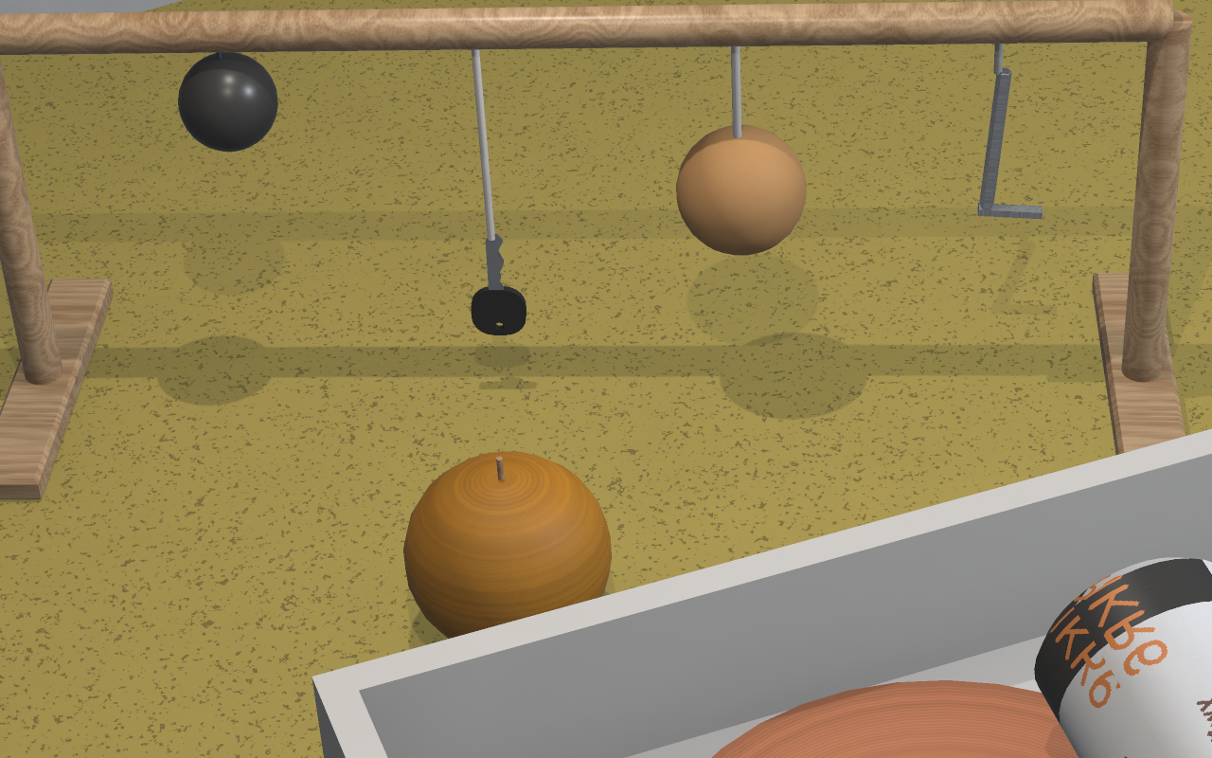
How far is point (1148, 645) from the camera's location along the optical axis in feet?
3.168

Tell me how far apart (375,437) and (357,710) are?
0.271m

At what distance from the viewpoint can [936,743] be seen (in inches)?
42.02

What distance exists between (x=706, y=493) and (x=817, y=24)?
213 millimetres

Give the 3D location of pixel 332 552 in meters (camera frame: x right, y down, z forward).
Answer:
(-0.118, 0.075, 1.197)

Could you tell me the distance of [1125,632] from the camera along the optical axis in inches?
38.26

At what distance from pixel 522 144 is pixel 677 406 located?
0.246m

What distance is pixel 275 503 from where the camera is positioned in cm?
122.6

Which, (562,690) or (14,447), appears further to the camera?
(14,447)

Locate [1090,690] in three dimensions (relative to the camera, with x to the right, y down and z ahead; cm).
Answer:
(17.0, 10.9, 97.5)

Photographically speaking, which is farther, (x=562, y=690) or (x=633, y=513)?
(x=633, y=513)

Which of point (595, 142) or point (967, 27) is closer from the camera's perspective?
point (967, 27)

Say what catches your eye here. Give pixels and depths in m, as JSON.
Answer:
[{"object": "key", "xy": [497, 298], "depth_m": 1.251}, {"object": "ball", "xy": [227, 101], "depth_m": 1.177}]

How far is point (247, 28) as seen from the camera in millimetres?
1168

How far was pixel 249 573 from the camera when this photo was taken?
3.898 ft

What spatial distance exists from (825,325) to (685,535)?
16.7 centimetres

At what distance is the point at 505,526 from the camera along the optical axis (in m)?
1.092

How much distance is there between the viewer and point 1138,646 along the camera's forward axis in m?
0.967
